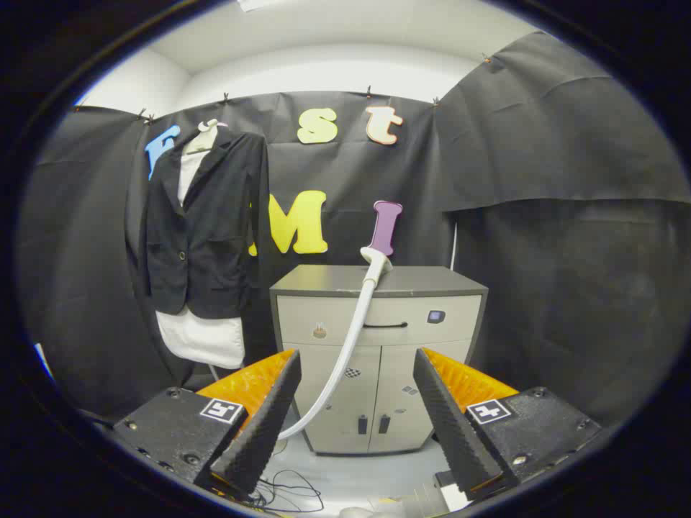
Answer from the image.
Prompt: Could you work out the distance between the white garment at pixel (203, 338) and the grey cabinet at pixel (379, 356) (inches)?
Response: 19.8

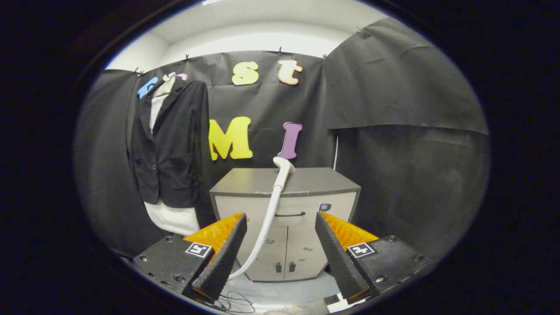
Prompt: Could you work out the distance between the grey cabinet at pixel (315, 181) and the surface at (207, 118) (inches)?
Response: 21.1

